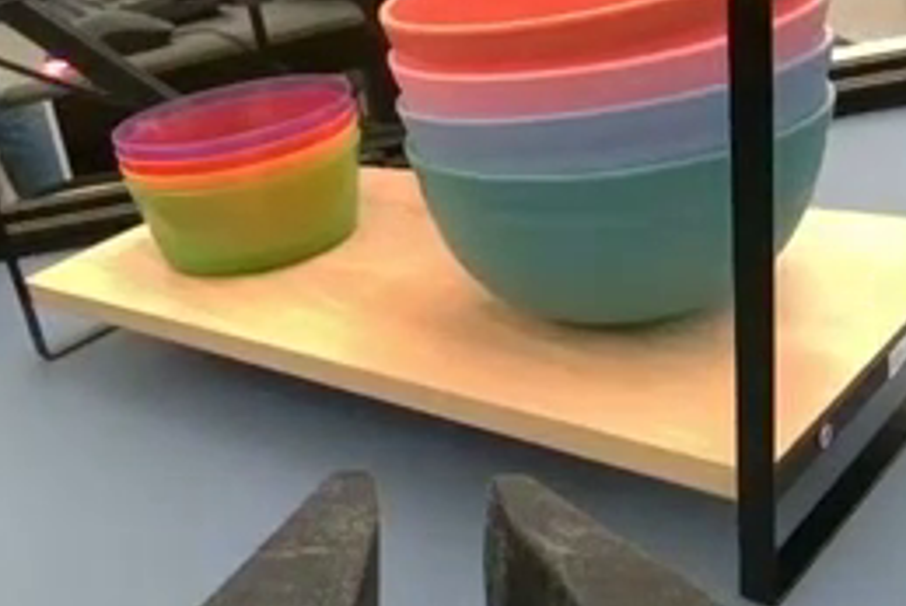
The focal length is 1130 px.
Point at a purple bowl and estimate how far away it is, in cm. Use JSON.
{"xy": [232, 106], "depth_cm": 58.1}
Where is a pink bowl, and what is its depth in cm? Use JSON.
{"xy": [449, 96], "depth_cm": 35.5}
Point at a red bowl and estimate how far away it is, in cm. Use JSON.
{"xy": [606, 19], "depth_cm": 31.9}
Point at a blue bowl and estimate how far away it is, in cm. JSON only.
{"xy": [599, 250], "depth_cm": 35.5}
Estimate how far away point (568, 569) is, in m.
0.081
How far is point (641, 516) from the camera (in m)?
0.375
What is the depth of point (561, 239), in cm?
35.8
